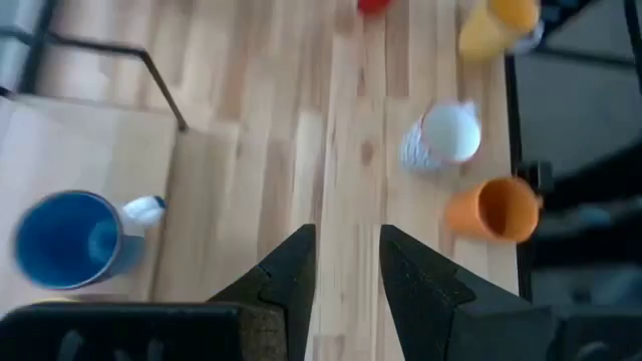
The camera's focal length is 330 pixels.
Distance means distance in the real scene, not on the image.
measured distance the point at (x=31, y=132) to the point at (x=61, y=175): 6.5 cm
line length the point at (x=221, y=264) to the point at (x=514, y=184): 40.4 cm
depth reading for the point at (x=175, y=131): 41.6 cm
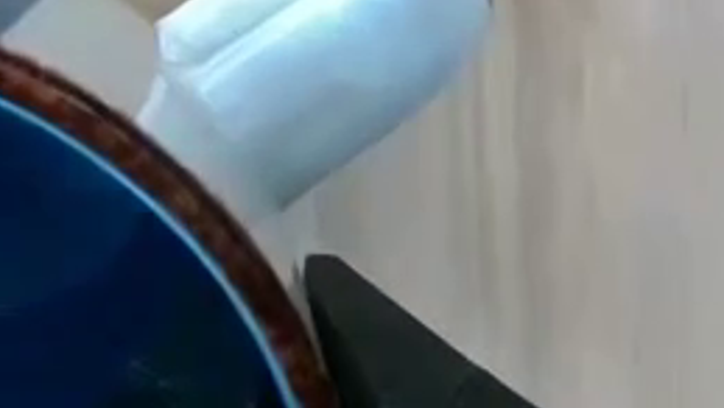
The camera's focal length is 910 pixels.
measured distance the point at (x=655, y=292) to the point at (x=278, y=300): 17.6 cm
line length the point at (x=266, y=314) to the point at (x=557, y=18): 14.6 cm
depth reading for the point at (x=403, y=319): 9.1 cm
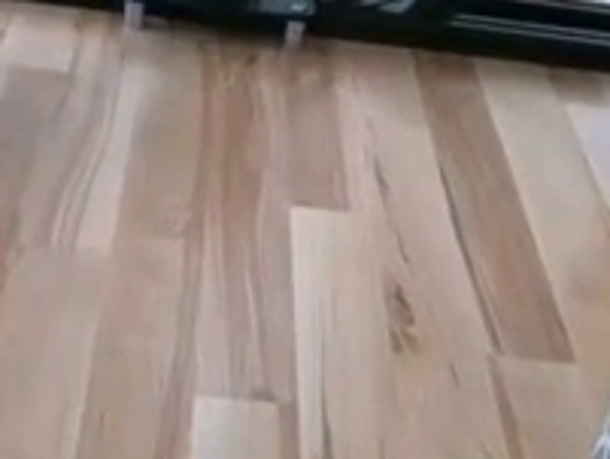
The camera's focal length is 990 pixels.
measured distance the point at (x=341, y=74) to the point at (x=262, y=77): 5.5 cm
line length the point at (x=259, y=65) to the point at (x=177, y=25): 7.1 cm
depth reading for the point at (x=320, y=220): 52.0 cm
